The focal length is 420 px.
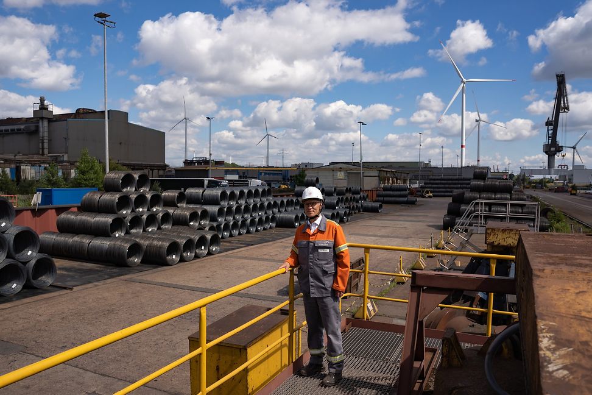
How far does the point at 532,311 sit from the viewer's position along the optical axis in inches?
88.2

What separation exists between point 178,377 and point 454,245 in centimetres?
1368

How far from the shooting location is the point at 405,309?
31.5ft

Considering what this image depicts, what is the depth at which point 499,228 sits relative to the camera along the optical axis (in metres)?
7.87

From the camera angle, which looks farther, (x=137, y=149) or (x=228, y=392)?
(x=137, y=149)

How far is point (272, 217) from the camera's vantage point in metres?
24.1

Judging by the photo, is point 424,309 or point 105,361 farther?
point 105,361

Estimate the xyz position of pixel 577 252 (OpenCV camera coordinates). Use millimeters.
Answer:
(1990, 389, 3000)

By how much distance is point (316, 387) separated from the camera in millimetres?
4379

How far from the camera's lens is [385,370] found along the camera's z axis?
4891 millimetres

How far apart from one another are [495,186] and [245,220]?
1474cm

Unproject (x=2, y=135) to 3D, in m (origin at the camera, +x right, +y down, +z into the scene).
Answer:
(-38.97, -8.20, 56.31)

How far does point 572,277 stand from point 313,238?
2565 millimetres

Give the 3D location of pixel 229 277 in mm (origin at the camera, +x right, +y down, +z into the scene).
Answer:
(-1949, 2344, 12523)

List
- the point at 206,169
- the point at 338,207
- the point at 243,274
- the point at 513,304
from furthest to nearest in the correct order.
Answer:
the point at 206,169, the point at 338,207, the point at 243,274, the point at 513,304

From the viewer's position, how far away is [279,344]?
4809 millimetres

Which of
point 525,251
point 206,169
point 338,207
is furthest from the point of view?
point 206,169

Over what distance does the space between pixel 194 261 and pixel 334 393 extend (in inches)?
450

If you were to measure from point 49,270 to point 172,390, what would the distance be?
24.0ft

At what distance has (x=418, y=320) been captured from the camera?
409 cm

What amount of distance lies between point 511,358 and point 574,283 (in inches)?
56.5

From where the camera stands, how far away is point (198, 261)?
48.8ft

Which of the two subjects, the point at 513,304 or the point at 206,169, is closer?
the point at 513,304
